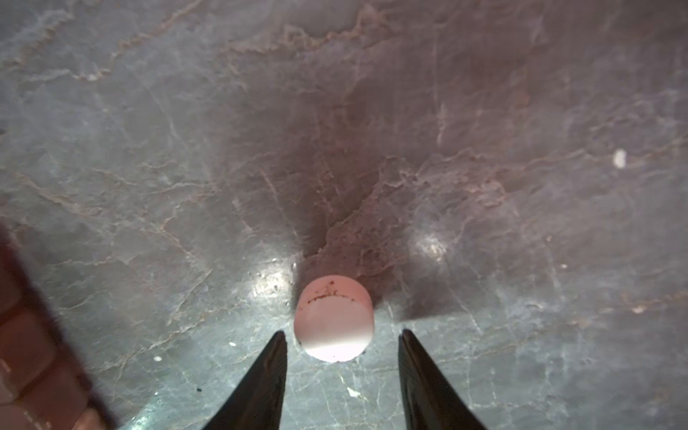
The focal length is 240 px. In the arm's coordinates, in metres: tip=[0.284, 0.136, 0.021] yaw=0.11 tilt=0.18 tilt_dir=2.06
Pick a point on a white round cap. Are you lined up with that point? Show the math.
White round cap: pixel (333, 318)
Going straight down, the gripper lands at: (337, 347)
Error right in the image ≈ -0.002 m
Error up in the image ≈ 0.012 m
Image right, in the arm's axes = (cos(yaw), sin(yaw)) = (cos(0.11), sin(0.11)) = (0.994, 0.110)
Image up, in the arm's axes = (-sin(yaw), cos(yaw)) = (-0.110, 0.994)
Move = error right × image right + error up × image up = -0.002 × (0.994, 0.110) + 0.012 × (-0.110, 0.994) = (-0.003, 0.012) m
Target = tip + move = (0.284, 0.136) + (-0.003, 0.012) = (0.281, 0.148) m
Distance to move = √((-0.003)² + 0.012²) = 0.012 m
Lined up (within 0.02 m)? 0.012 < 0.02, so yes
